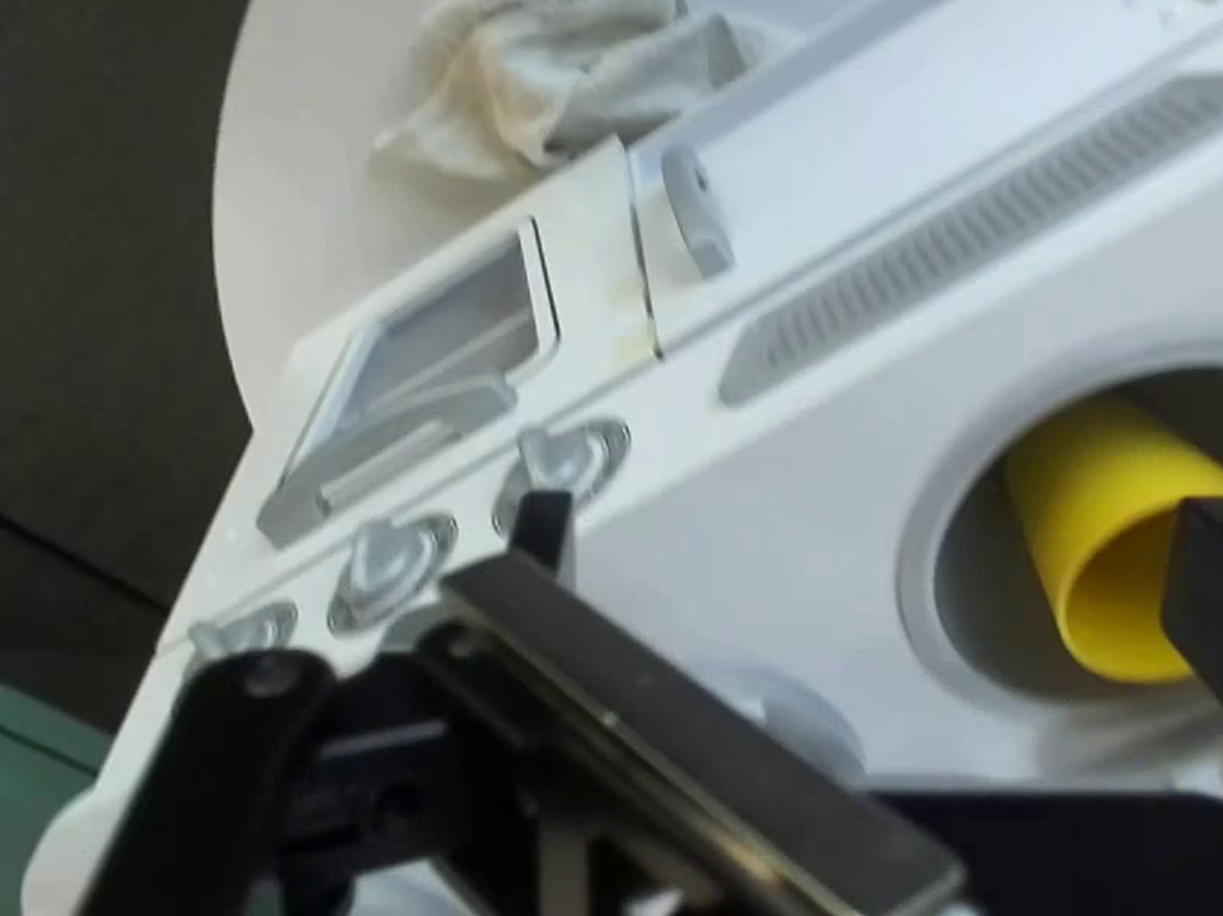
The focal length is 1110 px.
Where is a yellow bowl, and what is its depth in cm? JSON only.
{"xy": [1092, 495], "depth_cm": 34.2}
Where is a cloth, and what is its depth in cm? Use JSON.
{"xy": [585, 26], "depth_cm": 67.1}
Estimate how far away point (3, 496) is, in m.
1.644
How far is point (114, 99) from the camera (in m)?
1.369
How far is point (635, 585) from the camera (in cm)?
35.6
